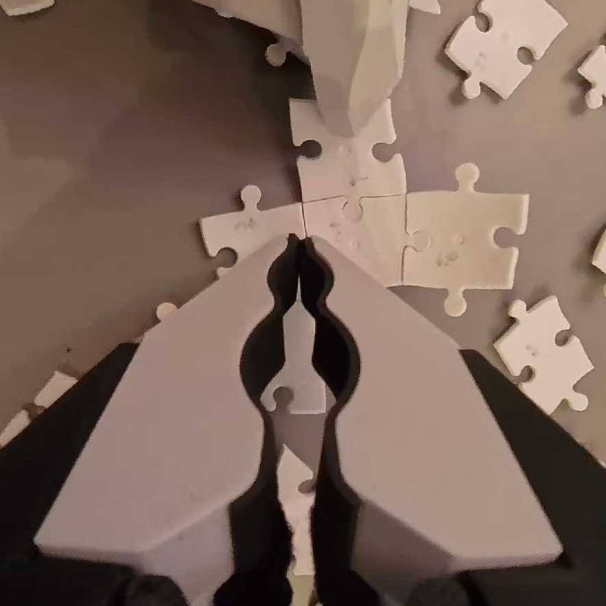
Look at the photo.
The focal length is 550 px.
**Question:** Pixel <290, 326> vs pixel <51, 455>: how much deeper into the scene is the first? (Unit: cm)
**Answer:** 8 cm

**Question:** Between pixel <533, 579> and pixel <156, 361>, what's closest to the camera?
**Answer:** pixel <533, 579>

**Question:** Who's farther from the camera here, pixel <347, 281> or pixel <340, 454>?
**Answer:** pixel <347, 281>

